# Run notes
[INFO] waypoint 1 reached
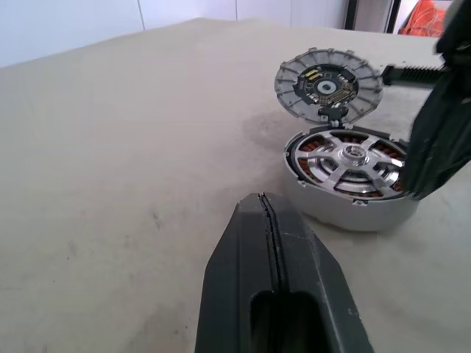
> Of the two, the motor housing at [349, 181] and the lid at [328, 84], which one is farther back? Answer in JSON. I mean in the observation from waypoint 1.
{"answer": "lid"}
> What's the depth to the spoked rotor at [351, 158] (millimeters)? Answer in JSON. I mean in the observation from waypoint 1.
{"answer_mm": 178}
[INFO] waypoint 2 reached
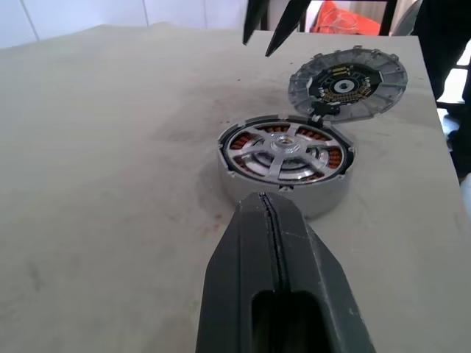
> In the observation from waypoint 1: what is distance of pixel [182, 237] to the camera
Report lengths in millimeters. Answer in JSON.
{"answer_mm": 169}
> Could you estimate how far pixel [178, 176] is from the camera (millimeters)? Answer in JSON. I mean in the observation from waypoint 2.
{"answer_mm": 231}
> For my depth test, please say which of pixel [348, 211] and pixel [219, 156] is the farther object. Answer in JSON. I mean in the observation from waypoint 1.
{"answer": "pixel [219, 156]"}
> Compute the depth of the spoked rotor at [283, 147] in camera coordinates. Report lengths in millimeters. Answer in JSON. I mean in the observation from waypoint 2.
{"answer_mm": 208}
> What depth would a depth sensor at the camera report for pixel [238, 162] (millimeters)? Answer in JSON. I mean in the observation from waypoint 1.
{"answer_mm": 225}
